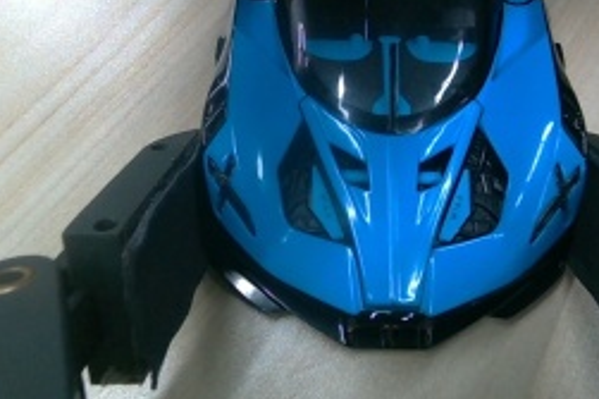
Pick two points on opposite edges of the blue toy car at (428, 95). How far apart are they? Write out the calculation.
Physical size ≈ 5.9 cm
Opposite edges: (211, 95), (573, 95)
Size in the image = 573 − 211 = 362 px
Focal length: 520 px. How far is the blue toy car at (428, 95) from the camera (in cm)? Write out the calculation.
Depth = focal length × physical size / size in the image = 520 × 5.9 / 362 = 8.5 cm
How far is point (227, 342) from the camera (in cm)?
9.6
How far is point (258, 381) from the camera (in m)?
0.093
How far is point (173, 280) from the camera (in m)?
0.075
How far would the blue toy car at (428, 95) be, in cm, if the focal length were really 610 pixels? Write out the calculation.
Depth = focal length × physical size / size in the image = 610 × 5.9 / 362 = 9.9 cm
